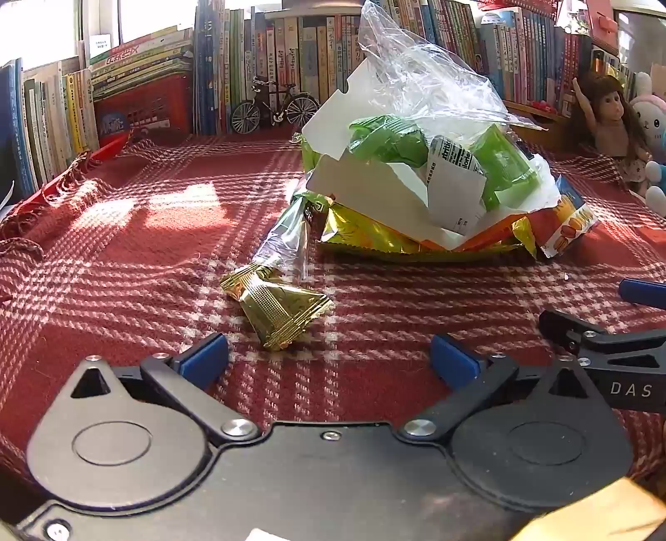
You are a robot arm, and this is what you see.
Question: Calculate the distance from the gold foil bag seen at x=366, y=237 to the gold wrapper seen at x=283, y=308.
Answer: Approximately 3.1 in.

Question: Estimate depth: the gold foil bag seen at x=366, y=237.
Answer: Depth: 7.9 in.

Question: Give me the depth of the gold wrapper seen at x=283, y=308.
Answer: That's 5.8 in.

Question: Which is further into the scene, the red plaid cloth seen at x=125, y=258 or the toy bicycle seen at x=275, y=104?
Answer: It's the toy bicycle.

